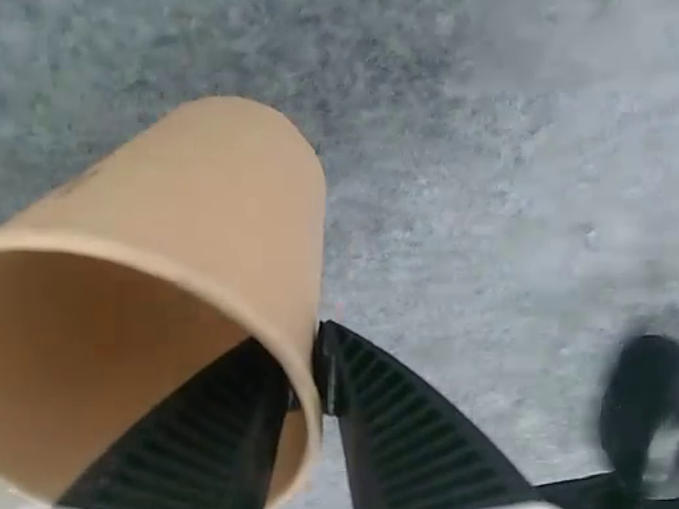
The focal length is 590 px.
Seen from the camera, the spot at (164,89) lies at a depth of 20.1 centimeters.
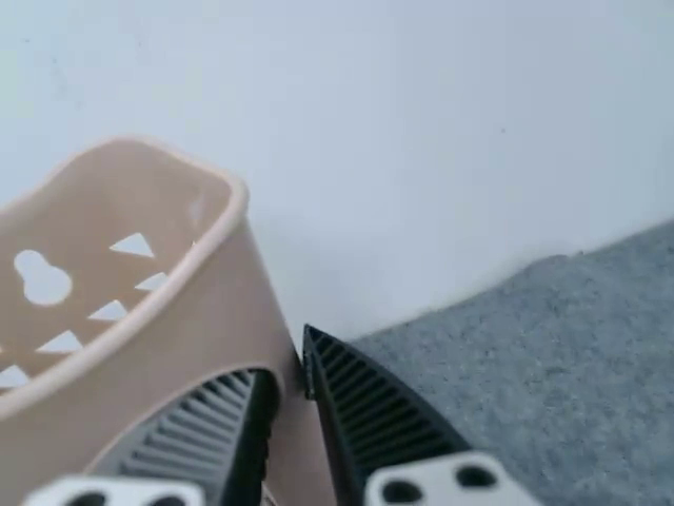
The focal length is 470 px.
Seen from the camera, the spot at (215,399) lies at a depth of 9.8 centimeters.
